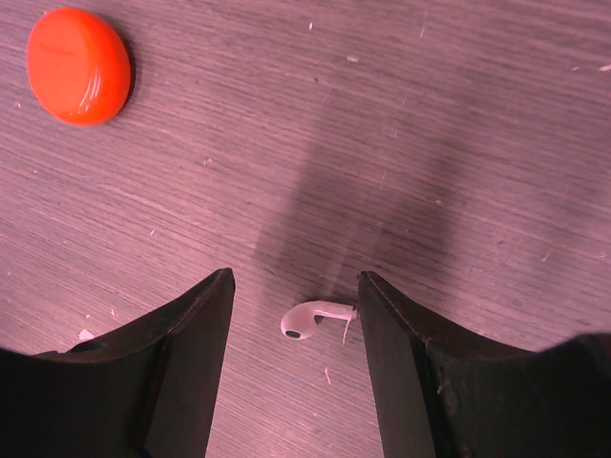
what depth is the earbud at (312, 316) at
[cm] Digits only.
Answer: 16.3
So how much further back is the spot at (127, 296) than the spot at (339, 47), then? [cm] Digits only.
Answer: 5.5
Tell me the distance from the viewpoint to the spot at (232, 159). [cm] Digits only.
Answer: 16.7
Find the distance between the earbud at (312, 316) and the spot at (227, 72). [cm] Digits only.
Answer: 11.1
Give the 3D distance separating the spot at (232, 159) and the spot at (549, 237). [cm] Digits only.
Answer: 13.0
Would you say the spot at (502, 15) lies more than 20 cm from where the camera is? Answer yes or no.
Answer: no
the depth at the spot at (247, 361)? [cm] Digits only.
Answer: 18.4
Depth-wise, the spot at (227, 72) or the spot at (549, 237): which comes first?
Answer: spot at (549, 237)
